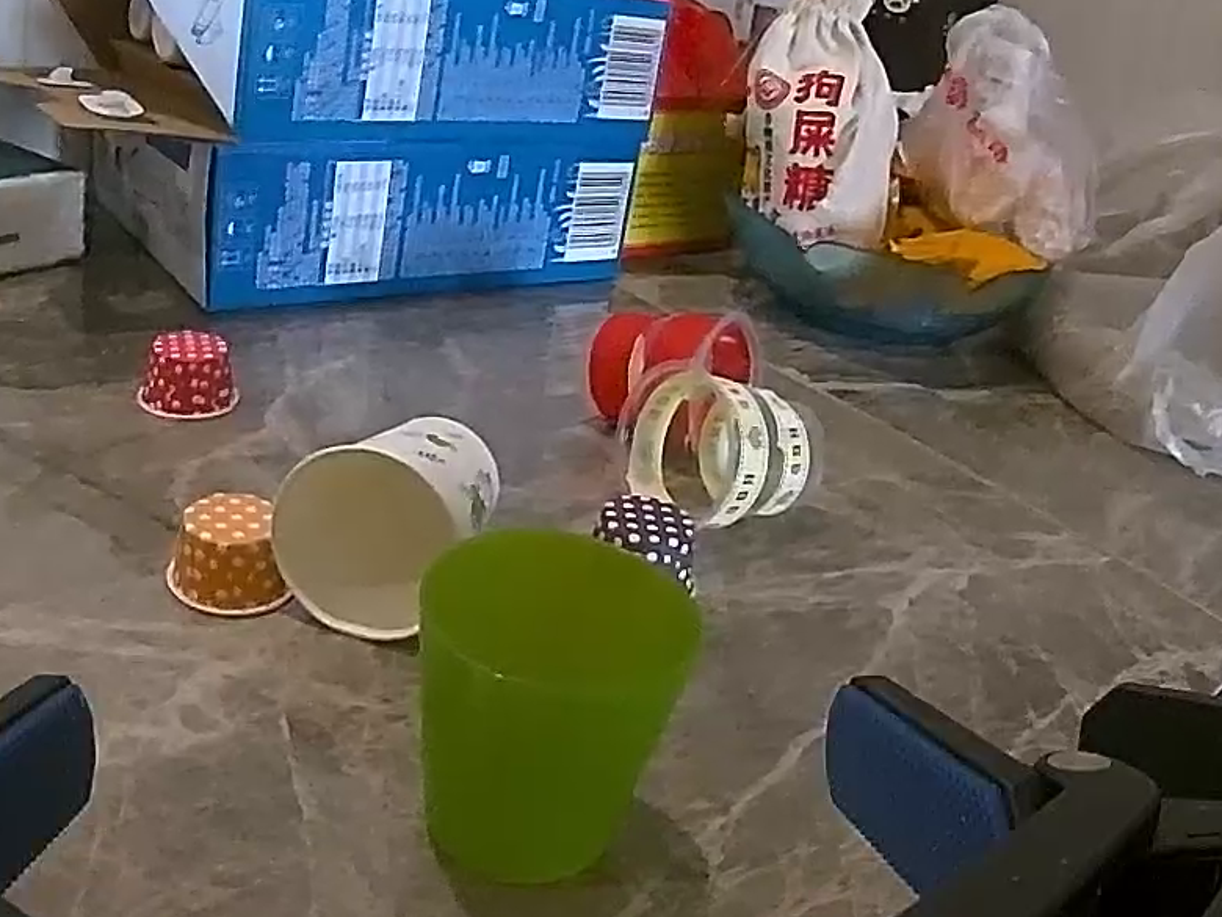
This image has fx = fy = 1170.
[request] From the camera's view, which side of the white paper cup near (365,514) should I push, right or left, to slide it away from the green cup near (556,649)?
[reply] right
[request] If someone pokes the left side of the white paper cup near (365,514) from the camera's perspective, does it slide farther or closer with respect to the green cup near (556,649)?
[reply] closer
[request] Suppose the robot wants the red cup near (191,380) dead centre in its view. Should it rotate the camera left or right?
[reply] left
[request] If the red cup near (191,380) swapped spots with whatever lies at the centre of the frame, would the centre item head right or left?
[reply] left
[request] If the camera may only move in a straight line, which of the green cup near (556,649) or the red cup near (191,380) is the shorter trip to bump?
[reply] the green cup
